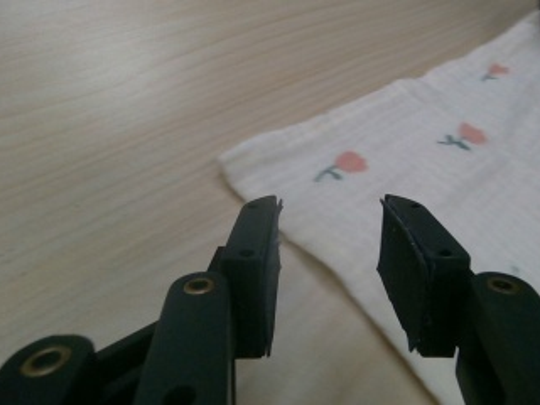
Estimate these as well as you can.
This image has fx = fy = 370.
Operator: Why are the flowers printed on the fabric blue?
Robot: They're not blue; they're pinkish-red.
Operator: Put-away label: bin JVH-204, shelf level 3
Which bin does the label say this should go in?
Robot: Bin JVH-204
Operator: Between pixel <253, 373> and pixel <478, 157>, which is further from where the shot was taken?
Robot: pixel <478, 157>
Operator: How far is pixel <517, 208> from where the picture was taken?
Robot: ~17.9 cm
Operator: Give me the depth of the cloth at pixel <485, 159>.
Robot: ~19.6 cm
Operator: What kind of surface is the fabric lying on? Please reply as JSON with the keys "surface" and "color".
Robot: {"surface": "wood-grain surface", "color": "light beige"}
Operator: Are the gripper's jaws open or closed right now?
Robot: The gripper is open, with a clear gap between its two jaws.
